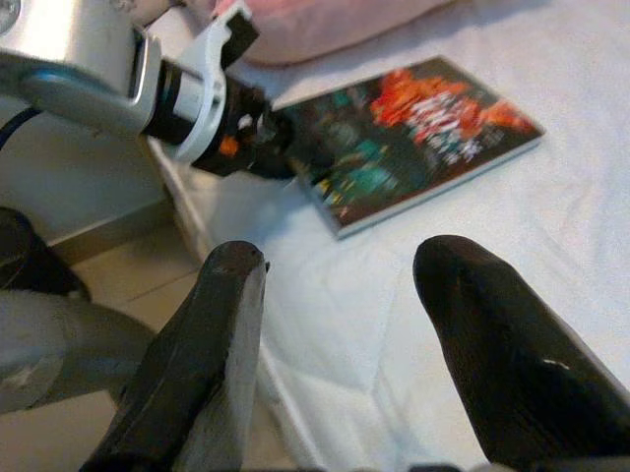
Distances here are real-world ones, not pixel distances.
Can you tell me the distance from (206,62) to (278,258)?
13.2 centimetres

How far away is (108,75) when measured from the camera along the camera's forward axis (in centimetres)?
19.5

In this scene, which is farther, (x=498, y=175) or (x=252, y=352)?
(x=498, y=175)

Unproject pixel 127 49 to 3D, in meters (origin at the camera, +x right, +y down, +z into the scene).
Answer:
(-0.099, -0.096, 0.208)

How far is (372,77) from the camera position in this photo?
379 millimetres

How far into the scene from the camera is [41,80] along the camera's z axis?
0.186 m

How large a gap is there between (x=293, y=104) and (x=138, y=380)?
0.331m

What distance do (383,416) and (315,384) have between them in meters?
0.044

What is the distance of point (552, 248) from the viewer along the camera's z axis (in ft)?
0.844

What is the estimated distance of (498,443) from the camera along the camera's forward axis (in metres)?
0.071

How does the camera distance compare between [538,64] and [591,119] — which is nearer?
[591,119]

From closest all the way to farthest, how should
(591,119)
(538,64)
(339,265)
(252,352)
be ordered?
(252,352)
(339,265)
(591,119)
(538,64)

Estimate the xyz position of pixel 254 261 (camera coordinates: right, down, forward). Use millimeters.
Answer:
(-14, 7, 89)

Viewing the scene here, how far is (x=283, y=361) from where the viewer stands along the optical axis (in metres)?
0.254

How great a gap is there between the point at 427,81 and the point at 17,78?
1.024 feet

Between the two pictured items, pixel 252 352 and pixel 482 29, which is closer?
pixel 252 352

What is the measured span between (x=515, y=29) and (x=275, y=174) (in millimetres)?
307

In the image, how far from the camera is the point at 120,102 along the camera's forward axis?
20.7cm

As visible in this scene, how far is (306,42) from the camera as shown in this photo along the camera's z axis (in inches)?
14.31

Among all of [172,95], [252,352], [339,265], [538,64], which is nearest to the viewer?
[252,352]

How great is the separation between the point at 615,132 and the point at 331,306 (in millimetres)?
267

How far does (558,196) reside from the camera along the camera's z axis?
28.0cm

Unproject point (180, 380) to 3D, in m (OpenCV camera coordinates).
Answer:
(-0.020, 0.022, 0.058)
